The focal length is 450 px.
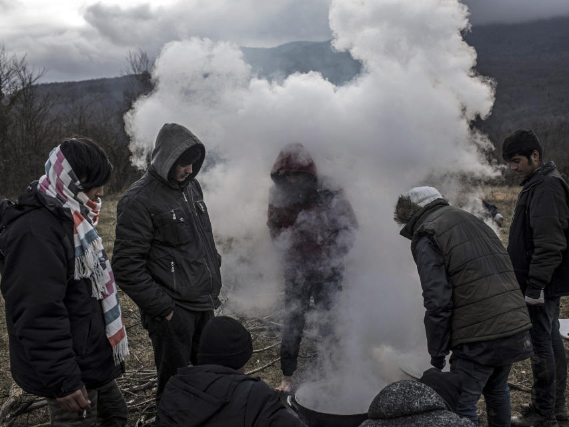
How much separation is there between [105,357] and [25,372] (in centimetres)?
38

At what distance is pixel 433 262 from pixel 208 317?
5.39 ft

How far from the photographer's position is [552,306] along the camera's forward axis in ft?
11.2

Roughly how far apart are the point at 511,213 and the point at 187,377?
44.7 feet

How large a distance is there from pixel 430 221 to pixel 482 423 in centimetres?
199

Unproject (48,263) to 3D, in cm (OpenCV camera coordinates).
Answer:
(-110, 24, 214)

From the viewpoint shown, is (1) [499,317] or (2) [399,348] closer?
(1) [499,317]

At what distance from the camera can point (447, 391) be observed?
1864 millimetres

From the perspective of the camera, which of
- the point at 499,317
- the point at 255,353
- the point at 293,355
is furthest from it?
the point at 255,353

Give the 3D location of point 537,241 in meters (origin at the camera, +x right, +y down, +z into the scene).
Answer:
(1.88, 0.21, 3.31)

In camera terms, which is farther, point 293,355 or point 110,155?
point 110,155

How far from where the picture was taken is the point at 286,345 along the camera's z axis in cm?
408

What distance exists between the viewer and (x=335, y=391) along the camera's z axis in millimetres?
3543

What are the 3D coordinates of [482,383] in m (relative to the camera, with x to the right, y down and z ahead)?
(1.23, 1.06, 2.79)

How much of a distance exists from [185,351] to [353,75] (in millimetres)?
3303

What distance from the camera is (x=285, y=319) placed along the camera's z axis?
4161mm

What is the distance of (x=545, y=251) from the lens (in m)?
3.28

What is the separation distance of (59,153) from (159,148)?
91 cm

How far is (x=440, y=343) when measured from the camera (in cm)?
275

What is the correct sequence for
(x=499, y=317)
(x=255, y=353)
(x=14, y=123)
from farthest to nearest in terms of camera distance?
(x=14, y=123) > (x=255, y=353) > (x=499, y=317)

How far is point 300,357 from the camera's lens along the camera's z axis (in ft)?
15.7

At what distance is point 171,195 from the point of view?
10.5ft
